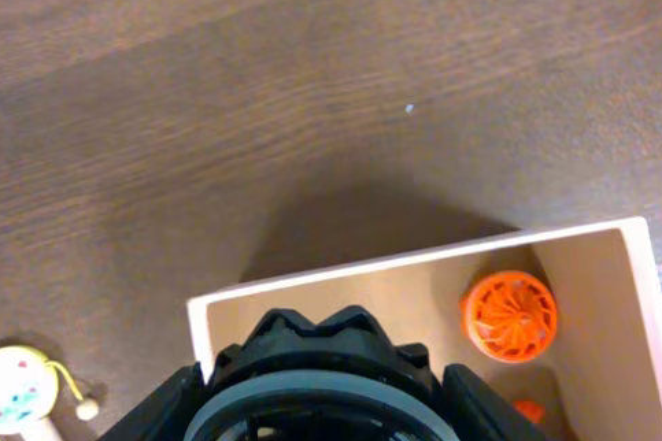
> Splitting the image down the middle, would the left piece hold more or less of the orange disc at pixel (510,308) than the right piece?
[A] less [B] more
A
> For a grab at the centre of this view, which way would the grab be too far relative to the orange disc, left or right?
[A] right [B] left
B
